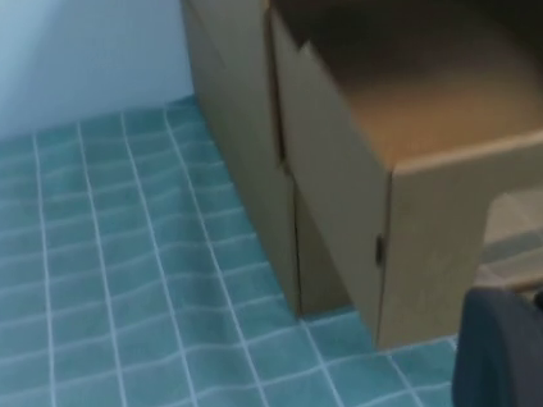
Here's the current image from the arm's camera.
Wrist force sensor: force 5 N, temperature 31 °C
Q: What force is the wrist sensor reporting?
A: The wrist sensor is reporting a force of 5 N.
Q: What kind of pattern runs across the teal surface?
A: A grid of pale lines
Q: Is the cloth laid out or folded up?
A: Laid out
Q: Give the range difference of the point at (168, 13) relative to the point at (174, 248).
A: Compared with the point at (174, 248), the point at (168, 13) is farther from the lens by 4.5 inches.
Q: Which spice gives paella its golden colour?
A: Saffron
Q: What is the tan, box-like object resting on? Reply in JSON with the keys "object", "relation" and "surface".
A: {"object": "tan box-like object", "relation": "on", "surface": "teal checked cloth"}
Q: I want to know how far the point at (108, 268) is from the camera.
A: Along the camera's viewing axis, the point at (108, 268) is 24.9 inches out.
